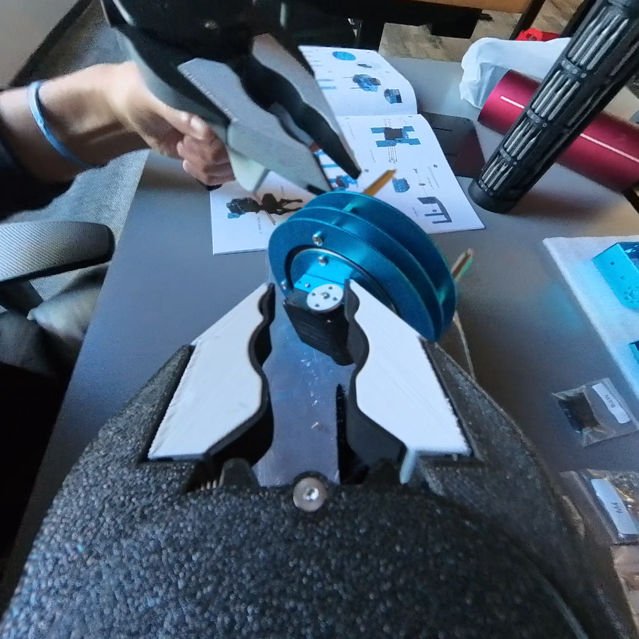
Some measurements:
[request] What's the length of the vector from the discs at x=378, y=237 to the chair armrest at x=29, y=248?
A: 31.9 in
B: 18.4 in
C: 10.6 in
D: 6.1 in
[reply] B: 18.4 in
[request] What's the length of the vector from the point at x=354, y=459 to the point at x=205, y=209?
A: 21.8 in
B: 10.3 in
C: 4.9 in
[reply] B: 10.3 in
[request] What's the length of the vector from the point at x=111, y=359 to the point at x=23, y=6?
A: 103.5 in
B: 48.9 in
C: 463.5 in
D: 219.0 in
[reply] A: 103.5 in
